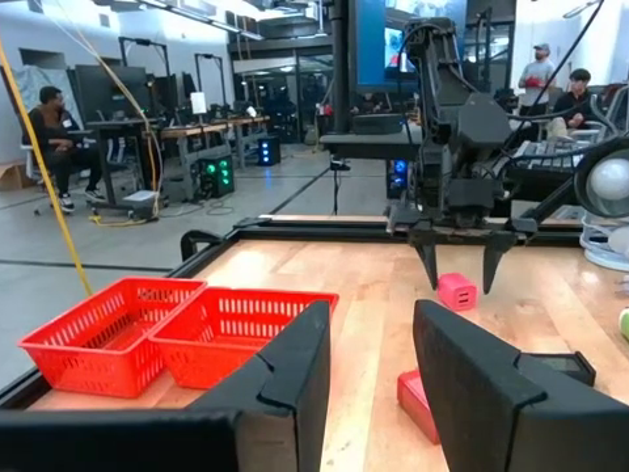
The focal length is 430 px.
* **viewer distance to the surface at [12, 114]:** 5.52 meters.
* **distance from camera to the surface at [140, 251]:** 3.36 meters.
* **range the surface at [397, 281] to the surface at [261, 75]:** 5.50 meters.
